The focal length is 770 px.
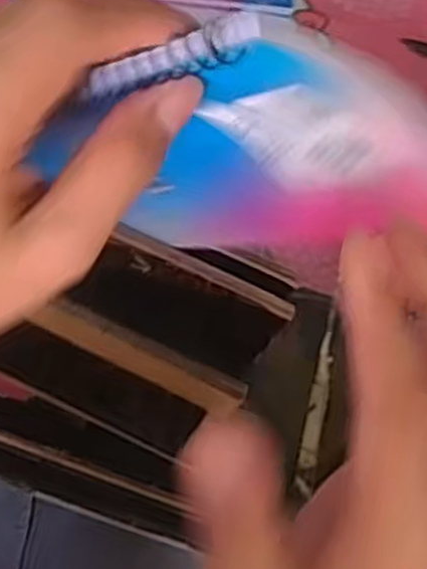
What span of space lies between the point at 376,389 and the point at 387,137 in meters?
0.082

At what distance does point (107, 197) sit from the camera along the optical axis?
0.211 meters

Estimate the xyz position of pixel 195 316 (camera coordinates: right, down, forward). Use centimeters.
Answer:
(-1.0, 1.5, 41.0)

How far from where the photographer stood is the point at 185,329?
16.25 inches

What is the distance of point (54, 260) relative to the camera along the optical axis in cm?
21.1

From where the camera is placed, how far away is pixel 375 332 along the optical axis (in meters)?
0.223

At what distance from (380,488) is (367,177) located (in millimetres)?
103

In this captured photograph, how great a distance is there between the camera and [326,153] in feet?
0.893

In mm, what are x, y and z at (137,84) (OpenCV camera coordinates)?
(-21, -55, 208)

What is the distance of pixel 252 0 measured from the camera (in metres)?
0.515

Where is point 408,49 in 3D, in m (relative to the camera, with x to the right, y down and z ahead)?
(0.148, -0.179, 0.589)

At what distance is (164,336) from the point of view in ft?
1.362

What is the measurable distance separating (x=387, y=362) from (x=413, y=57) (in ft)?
1.386

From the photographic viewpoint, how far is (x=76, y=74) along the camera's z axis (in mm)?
189

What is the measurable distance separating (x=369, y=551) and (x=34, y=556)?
43.1 centimetres

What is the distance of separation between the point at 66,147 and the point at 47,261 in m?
0.032

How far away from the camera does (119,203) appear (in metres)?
0.213
